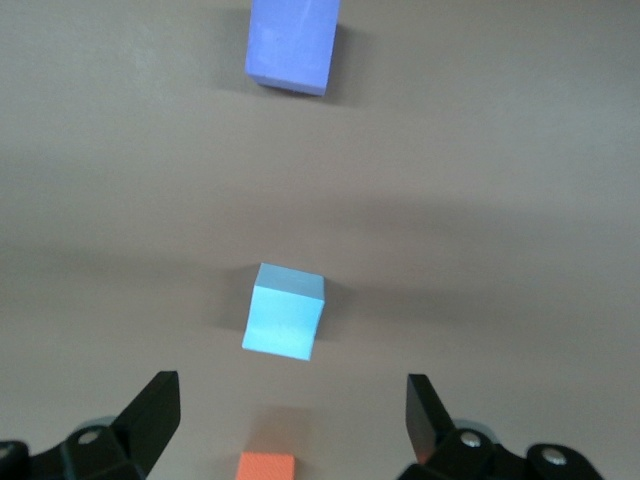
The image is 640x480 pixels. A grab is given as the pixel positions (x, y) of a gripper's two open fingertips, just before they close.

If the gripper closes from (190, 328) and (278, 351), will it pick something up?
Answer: No

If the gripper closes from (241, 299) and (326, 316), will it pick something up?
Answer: Yes

